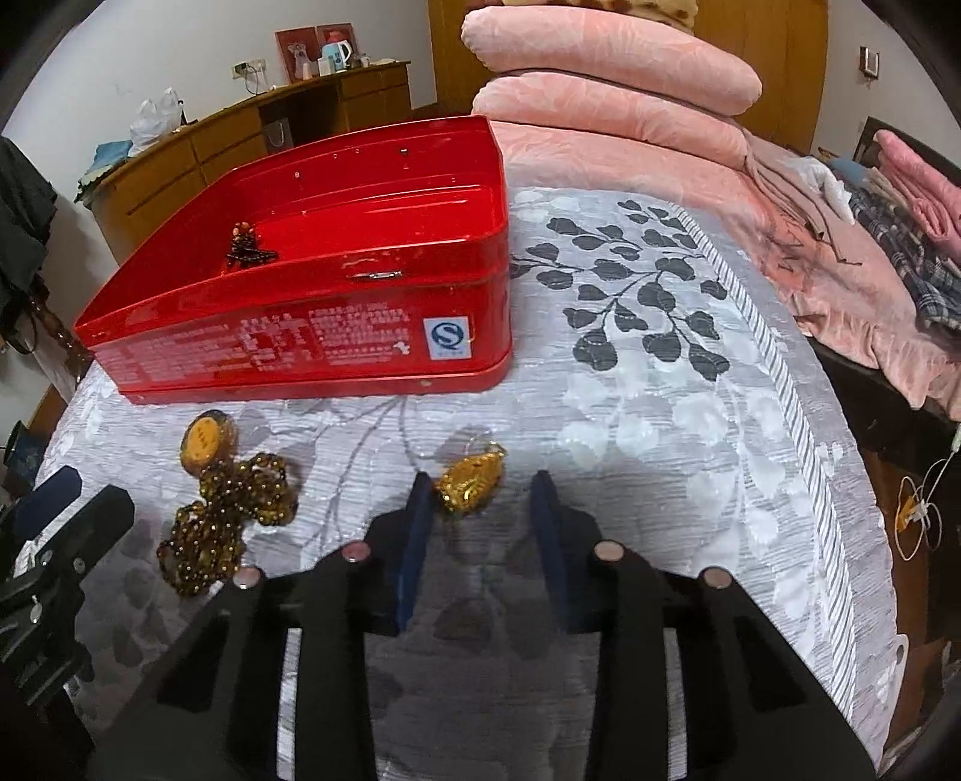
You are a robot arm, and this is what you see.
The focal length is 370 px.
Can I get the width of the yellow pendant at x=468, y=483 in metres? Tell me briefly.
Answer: Measured across, the yellow pendant at x=468, y=483 comes to 0.016 m.
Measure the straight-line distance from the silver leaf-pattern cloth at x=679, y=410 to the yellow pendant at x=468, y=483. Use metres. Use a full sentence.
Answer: The distance from the silver leaf-pattern cloth at x=679, y=410 to the yellow pendant at x=468, y=483 is 0.092 m.
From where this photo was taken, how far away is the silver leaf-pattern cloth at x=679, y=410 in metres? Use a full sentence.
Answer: Relative to the camera, the silver leaf-pattern cloth at x=679, y=410 sits at a depth of 0.139 m.
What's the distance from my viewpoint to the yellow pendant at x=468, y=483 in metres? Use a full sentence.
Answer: The z-distance from the camera to the yellow pendant at x=468, y=483 is 0.119 m.
